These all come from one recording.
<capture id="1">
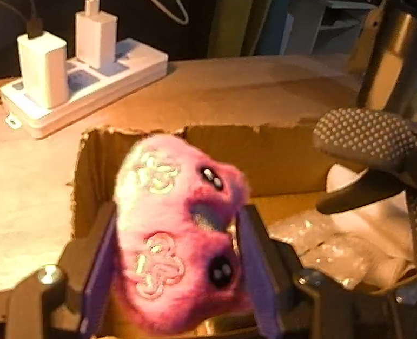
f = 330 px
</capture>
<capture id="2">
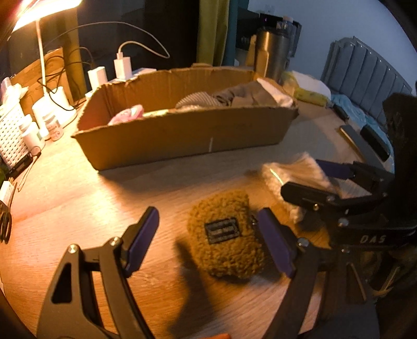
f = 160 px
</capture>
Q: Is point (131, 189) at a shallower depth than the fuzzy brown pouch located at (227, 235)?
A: No.
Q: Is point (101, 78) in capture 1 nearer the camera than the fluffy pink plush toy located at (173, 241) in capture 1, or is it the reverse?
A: The fluffy pink plush toy located at (173, 241) in capture 1.
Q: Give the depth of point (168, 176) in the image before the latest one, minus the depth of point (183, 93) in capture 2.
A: -118mm.
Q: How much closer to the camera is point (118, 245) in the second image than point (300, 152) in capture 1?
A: 179mm.
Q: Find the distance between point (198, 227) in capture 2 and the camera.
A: 110mm.
